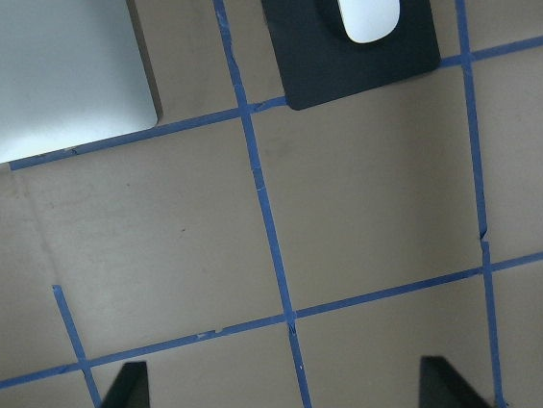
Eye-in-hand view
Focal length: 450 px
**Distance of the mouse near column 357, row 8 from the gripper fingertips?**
The mouse near column 357, row 8 is 0.367 m away.

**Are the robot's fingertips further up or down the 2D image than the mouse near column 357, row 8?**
In the 2D image, the robot's fingertips appear further down.

